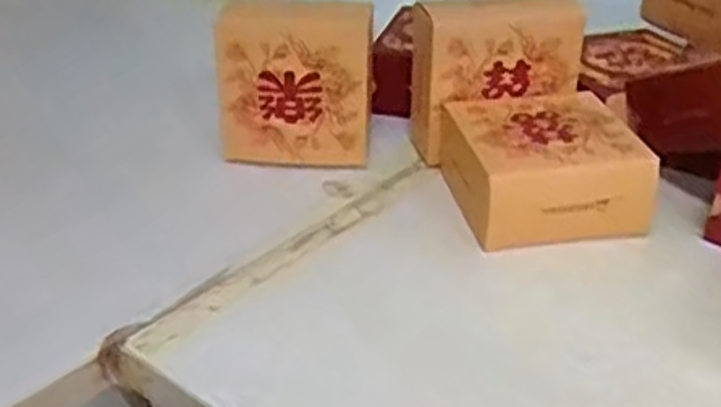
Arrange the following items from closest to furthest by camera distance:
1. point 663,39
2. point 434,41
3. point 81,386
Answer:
point 81,386 → point 434,41 → point 663,39

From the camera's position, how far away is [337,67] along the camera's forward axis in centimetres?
59.0

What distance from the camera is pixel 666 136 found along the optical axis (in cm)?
57.6

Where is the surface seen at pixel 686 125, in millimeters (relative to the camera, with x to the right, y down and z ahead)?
(199, -48, 561)

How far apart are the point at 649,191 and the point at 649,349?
0.106m

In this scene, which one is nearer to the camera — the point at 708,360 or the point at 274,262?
the point at 708,360

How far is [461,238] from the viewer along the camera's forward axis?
0.548 m

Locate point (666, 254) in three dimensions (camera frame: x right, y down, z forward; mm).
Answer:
(180, 30, 538)

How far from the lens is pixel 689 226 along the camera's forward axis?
562 millimetres

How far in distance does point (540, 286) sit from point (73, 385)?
257 mm

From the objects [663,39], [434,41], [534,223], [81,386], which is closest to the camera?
[81,386]

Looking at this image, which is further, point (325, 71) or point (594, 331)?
point (325, 71)

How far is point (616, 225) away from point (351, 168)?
179 millimetres

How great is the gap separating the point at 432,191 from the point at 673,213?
0.150 metres

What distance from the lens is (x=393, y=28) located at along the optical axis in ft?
2.327

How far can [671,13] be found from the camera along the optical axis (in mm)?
678

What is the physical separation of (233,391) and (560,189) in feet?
0.717

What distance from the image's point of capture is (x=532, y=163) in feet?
1.680

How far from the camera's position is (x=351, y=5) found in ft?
1.965

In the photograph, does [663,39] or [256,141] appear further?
[663,39]

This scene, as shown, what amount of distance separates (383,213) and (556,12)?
17.1cm

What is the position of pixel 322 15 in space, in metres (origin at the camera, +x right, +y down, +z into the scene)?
(-0.025, -0.124, 0.594)

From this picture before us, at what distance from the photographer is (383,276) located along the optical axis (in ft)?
1.695
